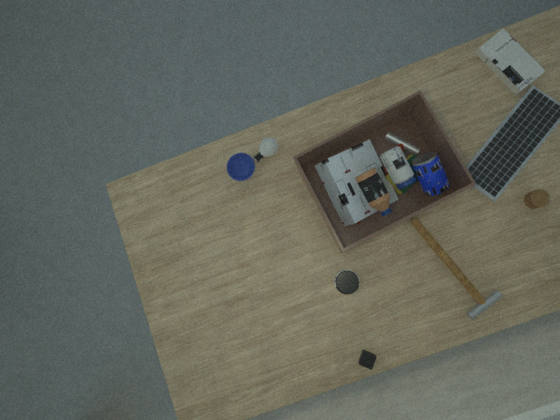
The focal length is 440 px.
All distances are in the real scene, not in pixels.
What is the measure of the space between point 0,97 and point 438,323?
95.26 inches

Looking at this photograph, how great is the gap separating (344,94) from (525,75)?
542mm

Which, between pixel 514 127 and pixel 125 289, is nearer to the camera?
pixel 514 127

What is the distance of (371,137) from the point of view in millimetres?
1405

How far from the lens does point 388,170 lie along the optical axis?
1.251m

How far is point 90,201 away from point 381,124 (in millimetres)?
1564

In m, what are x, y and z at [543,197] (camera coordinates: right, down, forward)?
(0.760, -0.035, 1.282)

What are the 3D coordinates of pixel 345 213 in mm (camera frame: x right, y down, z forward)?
(187, 9, 1268)

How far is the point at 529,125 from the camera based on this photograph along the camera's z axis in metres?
1.341

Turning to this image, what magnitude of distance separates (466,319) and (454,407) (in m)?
0.422

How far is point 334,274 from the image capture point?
1368 millimetres

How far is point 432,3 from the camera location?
2172 mm

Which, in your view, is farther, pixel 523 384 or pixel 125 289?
pixel 125 289

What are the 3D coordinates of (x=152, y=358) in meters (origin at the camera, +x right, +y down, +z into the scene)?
(-0.607, 0.704, 2.115)

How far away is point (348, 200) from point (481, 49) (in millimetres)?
643

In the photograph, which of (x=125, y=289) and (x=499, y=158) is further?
(x=125, y=289)

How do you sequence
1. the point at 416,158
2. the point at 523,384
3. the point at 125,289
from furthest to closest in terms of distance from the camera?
1. the point at 125,289
2. the point at 416,158
3. the point at 523,384

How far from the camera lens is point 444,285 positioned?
1.329m

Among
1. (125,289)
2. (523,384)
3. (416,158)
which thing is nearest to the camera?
(523,384)

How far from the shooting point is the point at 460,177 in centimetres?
125.2

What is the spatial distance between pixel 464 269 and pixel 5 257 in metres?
2.162

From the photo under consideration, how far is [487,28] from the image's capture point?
83.71 inches

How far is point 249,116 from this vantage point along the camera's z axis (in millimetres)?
2207
